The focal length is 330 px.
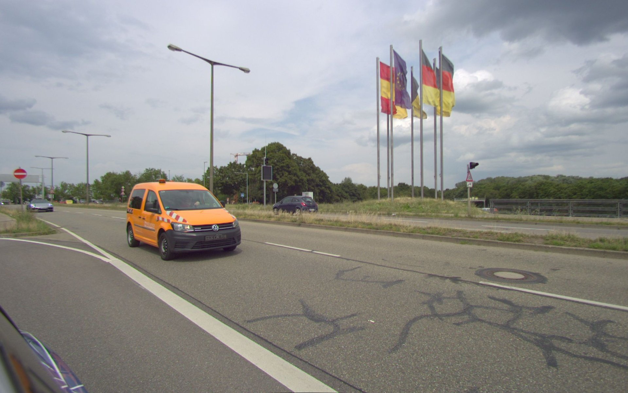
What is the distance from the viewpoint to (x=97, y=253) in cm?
865

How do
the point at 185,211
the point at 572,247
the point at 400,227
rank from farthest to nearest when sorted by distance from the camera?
the point at 400,227 > the point at 185,211 > the point at 572,247

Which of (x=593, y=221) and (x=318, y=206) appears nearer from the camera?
(x=593, y=221)

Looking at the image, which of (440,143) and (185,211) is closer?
(185,211)

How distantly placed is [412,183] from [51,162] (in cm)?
7477

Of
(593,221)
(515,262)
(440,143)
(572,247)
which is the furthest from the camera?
(440,143)

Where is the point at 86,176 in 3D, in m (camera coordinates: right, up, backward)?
(-31.27, 2.54, -45.79)

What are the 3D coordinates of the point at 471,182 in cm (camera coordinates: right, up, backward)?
(1056, 79, -2121)

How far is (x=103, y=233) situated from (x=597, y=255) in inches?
626

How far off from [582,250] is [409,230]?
419cm

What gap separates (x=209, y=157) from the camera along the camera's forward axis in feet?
69.5

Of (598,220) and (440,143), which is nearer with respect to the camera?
(598,220)

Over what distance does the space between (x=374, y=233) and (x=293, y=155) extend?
208 ft

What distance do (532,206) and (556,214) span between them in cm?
139

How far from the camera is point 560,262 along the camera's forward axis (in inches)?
248

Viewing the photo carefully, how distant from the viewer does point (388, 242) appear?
9.48m

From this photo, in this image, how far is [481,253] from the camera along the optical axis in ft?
24.6

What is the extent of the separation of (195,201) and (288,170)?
51624mm

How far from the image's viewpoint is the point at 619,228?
50.1 ft

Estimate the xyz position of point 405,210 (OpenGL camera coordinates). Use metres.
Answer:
(8.70, -1.29, -29.36)

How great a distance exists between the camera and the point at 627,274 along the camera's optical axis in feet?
17.8

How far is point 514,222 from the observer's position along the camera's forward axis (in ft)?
60.8

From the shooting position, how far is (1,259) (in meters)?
8.37
